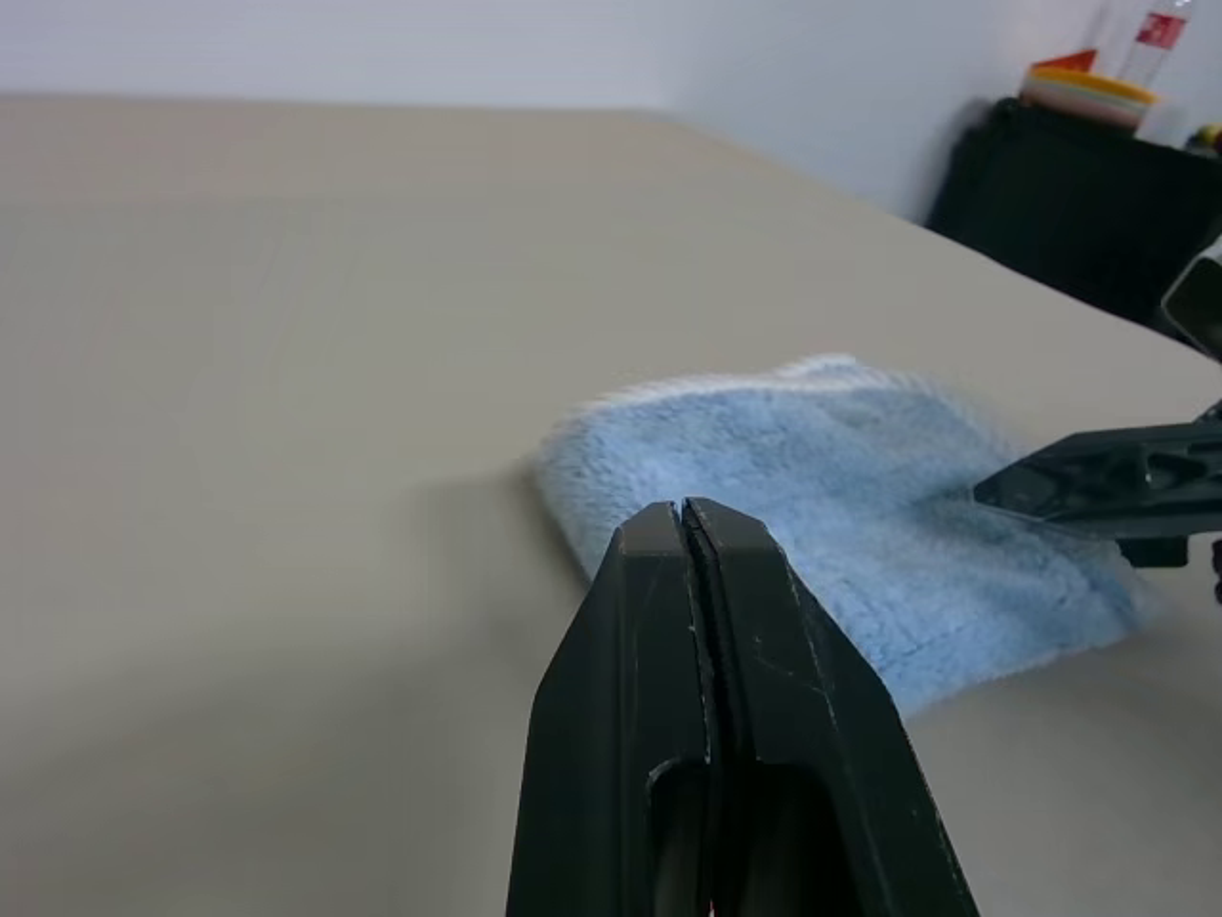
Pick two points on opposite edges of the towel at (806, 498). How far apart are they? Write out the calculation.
Real span ~ 16.7 cm
Endpoints: (593, 405), (1121, 637)
Apparent span = sqrt((1121 - 593)**2 + (637 - 405)**2) = 577 px
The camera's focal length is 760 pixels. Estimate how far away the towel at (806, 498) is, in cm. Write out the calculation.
Depth = focal length * real span / apparent span = 760 * 16.7 / 577 = 22.0 cm
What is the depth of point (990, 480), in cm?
22.1
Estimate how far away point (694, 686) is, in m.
0.06
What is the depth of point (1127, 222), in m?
0.86
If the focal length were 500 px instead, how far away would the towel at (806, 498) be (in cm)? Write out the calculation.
Depth = focal length * real span / apparent span = 500 * 16.7 / 577 = 14.5 cm
